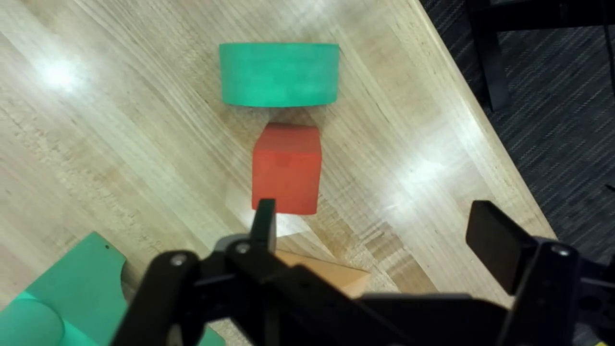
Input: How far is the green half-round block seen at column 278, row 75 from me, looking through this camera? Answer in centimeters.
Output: Somewhere near 21.0 centimeters.
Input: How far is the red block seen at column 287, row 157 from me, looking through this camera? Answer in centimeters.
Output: Somewhere near 18.6 centimeters.
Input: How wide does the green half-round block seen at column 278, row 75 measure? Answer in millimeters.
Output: Probably around 37 millimeters.
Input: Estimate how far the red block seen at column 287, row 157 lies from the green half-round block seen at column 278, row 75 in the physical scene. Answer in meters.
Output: Around 0.056 meters, point to point.
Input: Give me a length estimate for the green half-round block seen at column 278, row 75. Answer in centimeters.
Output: Best guess, 7.6 centimeters.
